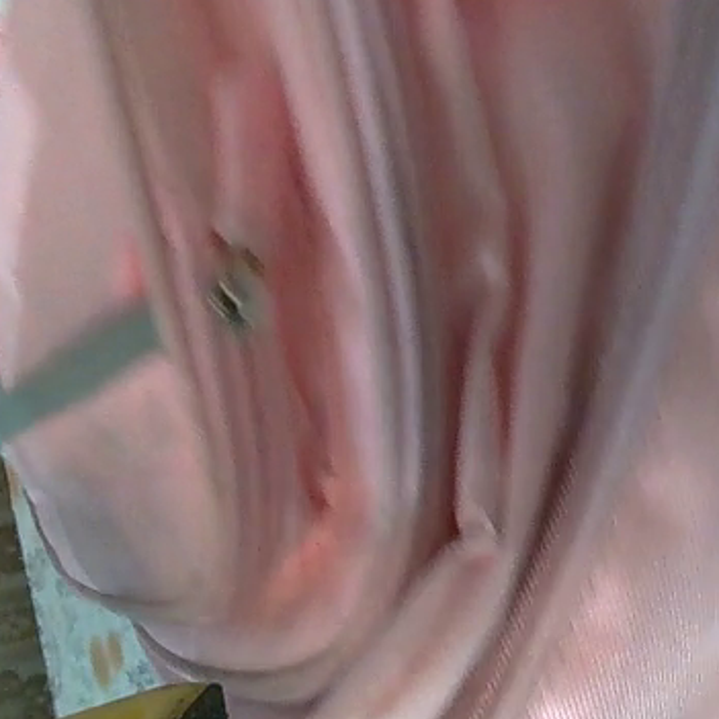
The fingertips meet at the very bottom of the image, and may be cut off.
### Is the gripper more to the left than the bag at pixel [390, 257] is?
no

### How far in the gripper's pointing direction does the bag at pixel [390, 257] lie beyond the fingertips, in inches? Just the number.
2.1

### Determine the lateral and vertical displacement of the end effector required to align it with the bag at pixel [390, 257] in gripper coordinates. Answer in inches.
0.5 left / 1.6 up

